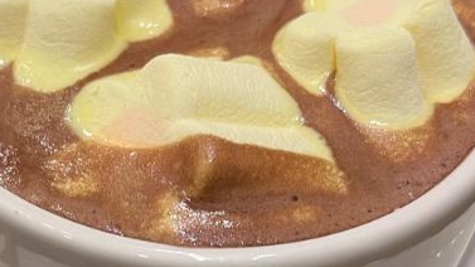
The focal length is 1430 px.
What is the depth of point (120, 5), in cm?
19.6
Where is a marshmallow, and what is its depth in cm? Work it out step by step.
Position in the image: (193, 107)
Endpoints: (72, 102), (324, 140)
Apparent size = √((324 - 72)² + (140 - 102)²) = 255 px
Physical size ≈ 3.2 cm
Distance from the camera = focal length × physical size / apparent size = 1430 × 3.2 / 255 = 17.9 cm
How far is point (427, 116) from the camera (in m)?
0.188
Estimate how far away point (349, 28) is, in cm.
19.3
